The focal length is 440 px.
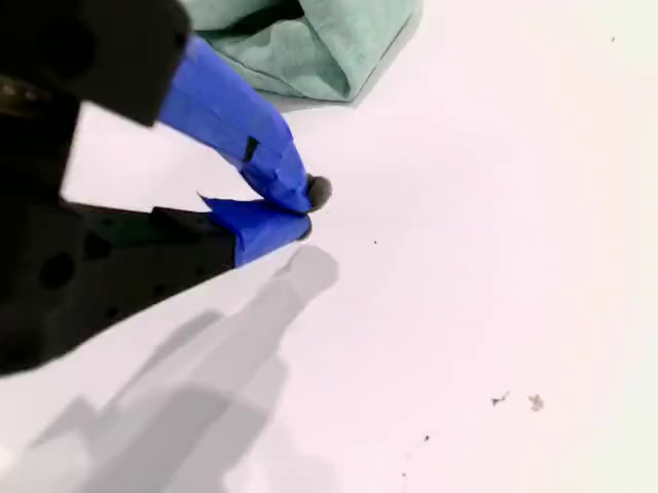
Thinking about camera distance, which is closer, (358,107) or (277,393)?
(277,393)

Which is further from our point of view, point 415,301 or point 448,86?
point 448,86

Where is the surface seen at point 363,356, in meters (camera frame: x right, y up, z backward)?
(0.003, -0.040, -0.134)

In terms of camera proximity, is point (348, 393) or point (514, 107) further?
point (514, 107)

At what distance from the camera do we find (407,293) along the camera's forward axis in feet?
0.480

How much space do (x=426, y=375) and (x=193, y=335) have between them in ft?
0.276

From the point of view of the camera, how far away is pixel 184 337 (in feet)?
0.520

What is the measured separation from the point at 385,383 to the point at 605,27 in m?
0.223

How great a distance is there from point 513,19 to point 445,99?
0.086 meters

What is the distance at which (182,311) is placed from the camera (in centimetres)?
16.8

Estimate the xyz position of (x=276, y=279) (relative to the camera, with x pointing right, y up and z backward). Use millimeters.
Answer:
(-29, -18, -167)

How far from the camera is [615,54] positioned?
20.8 cm

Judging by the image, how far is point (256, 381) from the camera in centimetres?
13.8

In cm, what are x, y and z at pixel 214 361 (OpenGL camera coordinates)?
(-4.6, -4.5, -14.8)

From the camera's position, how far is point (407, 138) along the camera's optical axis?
20.7cm

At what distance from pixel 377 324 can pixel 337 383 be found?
0.077 ft

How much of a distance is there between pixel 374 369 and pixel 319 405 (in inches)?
0.75

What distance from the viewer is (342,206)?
18.5 centimetres

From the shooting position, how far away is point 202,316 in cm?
16.3

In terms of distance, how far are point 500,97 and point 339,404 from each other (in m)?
0.167

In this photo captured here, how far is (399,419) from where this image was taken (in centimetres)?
11.7
